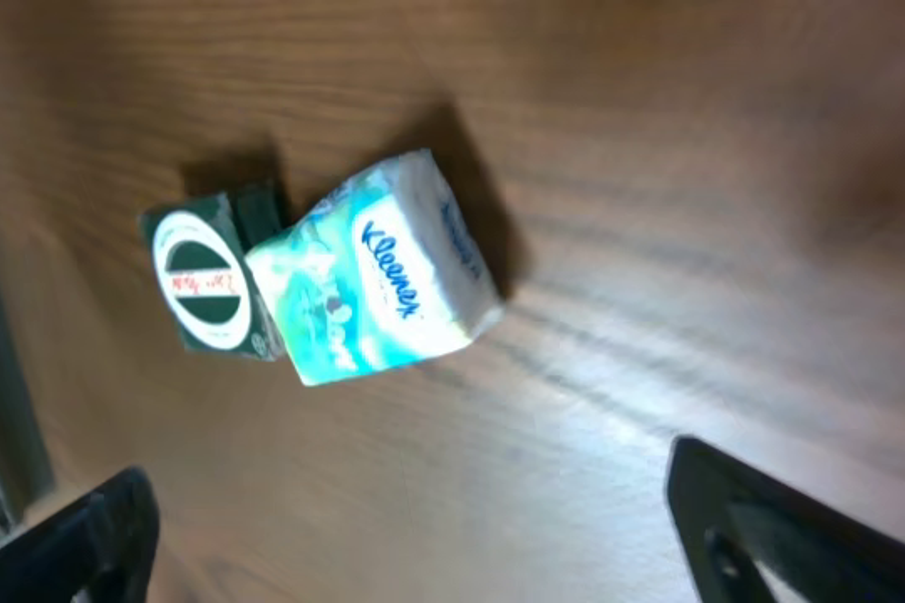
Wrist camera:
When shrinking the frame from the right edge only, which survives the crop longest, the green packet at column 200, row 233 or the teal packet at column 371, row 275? the green packet
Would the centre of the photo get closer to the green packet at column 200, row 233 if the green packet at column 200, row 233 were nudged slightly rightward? yes
